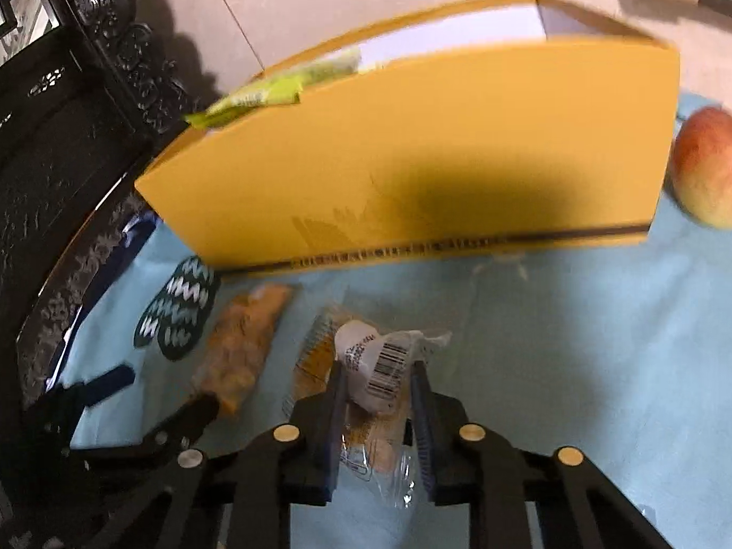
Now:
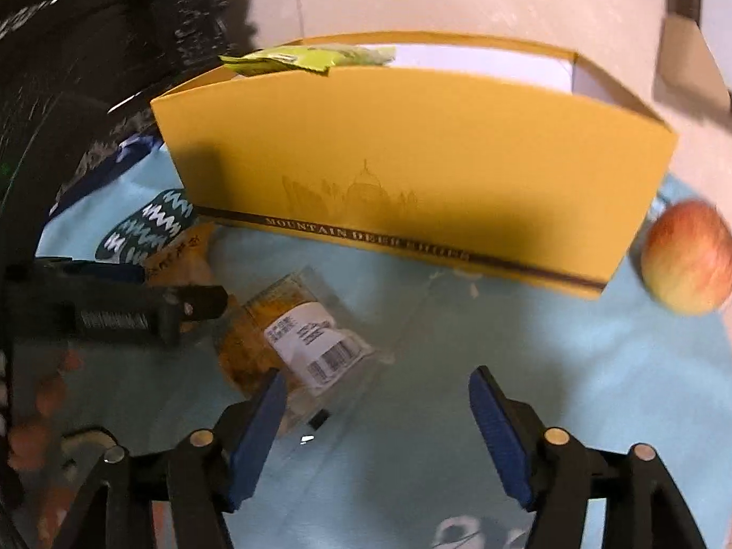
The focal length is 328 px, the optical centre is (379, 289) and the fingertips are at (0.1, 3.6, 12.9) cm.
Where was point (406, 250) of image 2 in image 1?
[442, 252]
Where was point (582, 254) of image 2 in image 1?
[617, 201]
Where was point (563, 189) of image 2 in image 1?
[582, 143]
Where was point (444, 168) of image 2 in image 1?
[454, 158]
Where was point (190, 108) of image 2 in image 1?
[175, 176]
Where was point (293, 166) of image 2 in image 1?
[299, 203]
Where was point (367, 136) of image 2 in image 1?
[363, 151]
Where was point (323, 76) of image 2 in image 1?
[295, 104]
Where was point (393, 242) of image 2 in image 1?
[426, 248]
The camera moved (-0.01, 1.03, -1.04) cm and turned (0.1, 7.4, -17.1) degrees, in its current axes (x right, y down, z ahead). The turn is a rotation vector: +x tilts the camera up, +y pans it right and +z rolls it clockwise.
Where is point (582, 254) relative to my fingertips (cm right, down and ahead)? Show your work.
Same point in image 1: (617, 201)
Lens distortion: too large to triangulate
Estimated depth ~ 15.9 cm
Right of the camera ~ 11.4 cm
Down from the camera ~ -2.0 cm
Offset = (right, down, depth) - fingertips = (11.4, -2.0, 15.9) - (0.1, 3.6, 12.9) = (11.3, -5.6, 3.0) cm
Is that point where the fingertips would close? no
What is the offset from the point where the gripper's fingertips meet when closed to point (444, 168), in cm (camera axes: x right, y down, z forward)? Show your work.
Same point in image 1: (454, 158)
Lens distortion: small
Corrected for the turn = (454, 158) rotated by (-0.1, -7.4, 17.1) degrees = (445, 183)
Shift in y = 183 - 168 = 15 px
Pixels from centre = 183 - 289 = -106 px
Depth = (focal length * move down - pixels from centre * move ahead) / shift = (328 * 1.03 - (-106) * (-1.04)) / 15 = (337.84 - 110.24) / 15 = 227.6 / 15 = 15.2 cm
Right of the camera ~ 3.2 cm
Down from the camera ~ -6.0 cm
Offset = (right, down, depth) - fingertips = (3.2, -6.0, 15.2) - (0.1, 3.6, 12.9) = (3.1, -9.6, 2.3) cm
Is that point where the fingertips would close? no
